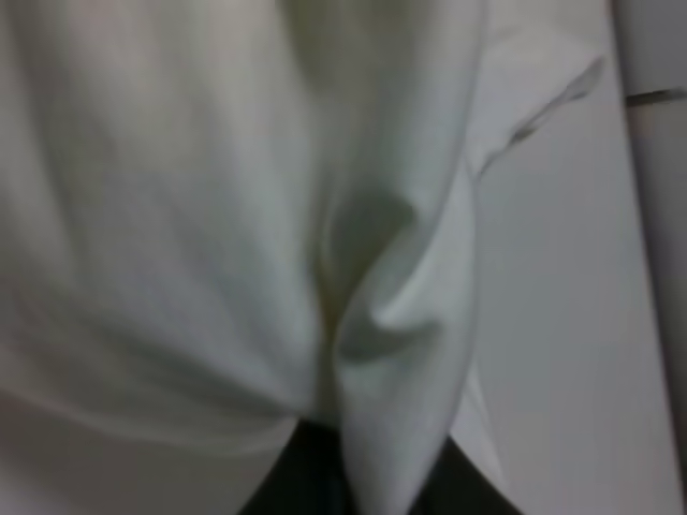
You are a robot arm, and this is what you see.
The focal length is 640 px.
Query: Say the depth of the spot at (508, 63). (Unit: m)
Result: Roughly 0.369 m.
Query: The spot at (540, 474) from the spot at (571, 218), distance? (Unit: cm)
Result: They're about 16.5 cm apart.
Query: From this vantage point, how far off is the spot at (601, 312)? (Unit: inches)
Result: The depth is 17.1 in.
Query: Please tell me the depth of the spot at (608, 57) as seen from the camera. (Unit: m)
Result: Approximately 0.423 m.
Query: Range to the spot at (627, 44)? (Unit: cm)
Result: I'd estimate 43.9 cm.
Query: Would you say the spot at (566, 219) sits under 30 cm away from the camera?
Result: No
